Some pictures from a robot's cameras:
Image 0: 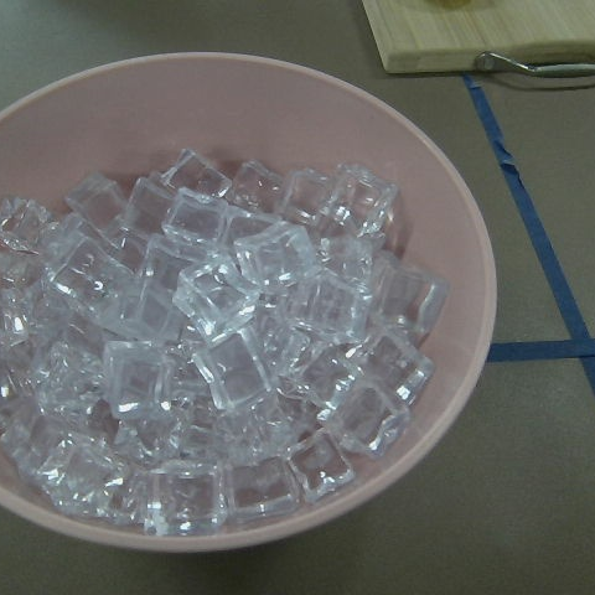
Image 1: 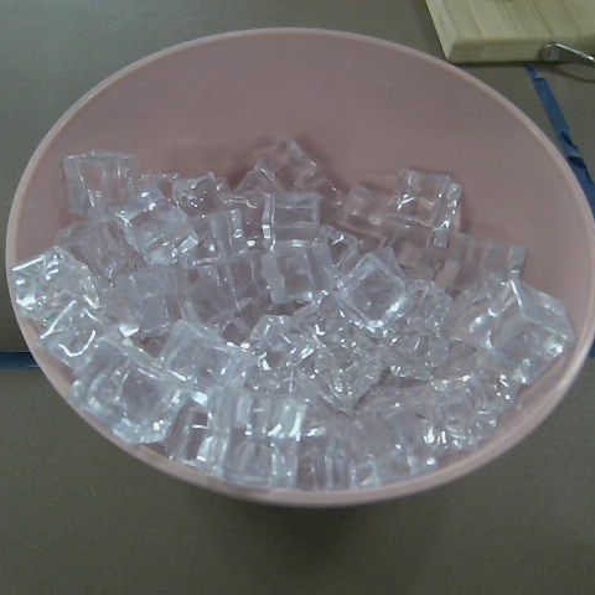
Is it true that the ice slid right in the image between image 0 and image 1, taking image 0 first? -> no
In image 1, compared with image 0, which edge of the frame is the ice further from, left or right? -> right
